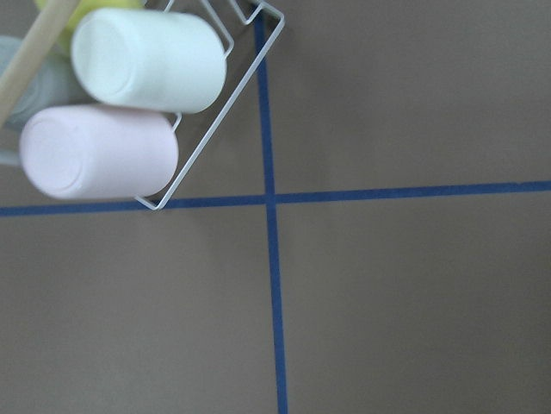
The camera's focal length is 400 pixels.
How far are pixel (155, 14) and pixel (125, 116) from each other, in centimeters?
about 6.9 cm
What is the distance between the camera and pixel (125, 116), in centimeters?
about 26.9 cm
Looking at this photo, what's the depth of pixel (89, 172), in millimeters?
about 241 mm
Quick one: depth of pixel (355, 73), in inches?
about 15.1 in
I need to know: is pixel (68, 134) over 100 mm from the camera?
yes
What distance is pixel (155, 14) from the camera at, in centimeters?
about 25.9 cm
